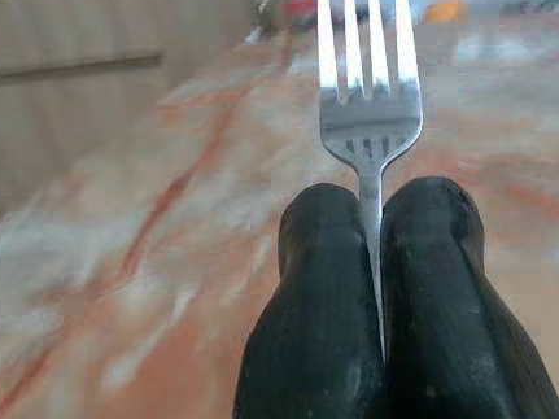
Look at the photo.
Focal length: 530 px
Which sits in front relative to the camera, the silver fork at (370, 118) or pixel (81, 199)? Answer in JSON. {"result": "silver fork at (370, 118)"}
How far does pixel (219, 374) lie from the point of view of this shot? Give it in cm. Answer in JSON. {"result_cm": 25.2}
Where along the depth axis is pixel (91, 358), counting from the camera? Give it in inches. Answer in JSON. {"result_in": 11.0}
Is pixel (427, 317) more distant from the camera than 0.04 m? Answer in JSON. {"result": true}
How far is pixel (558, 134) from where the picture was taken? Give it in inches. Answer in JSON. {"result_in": 15.7}
